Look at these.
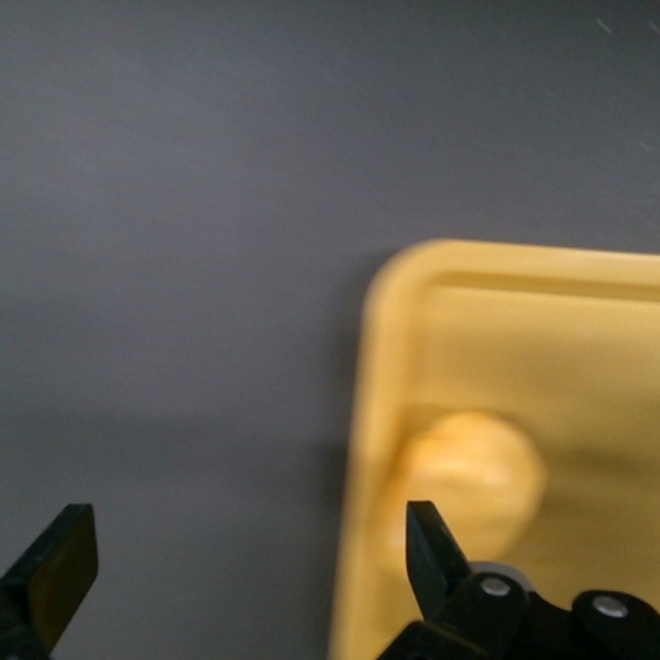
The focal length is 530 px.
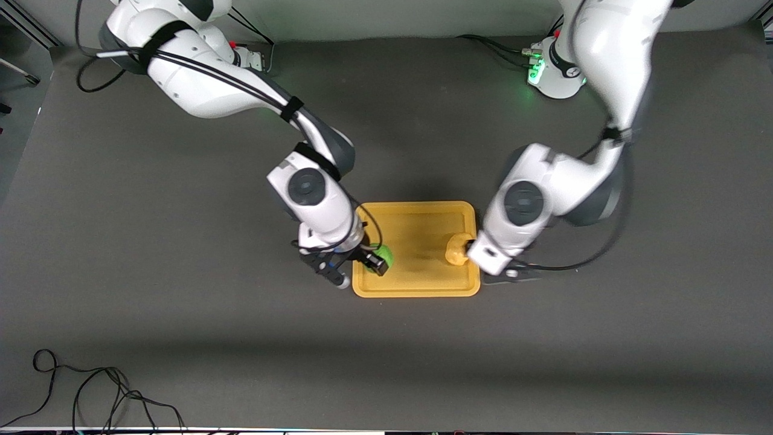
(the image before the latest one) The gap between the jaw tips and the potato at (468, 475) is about 5.2 inches.
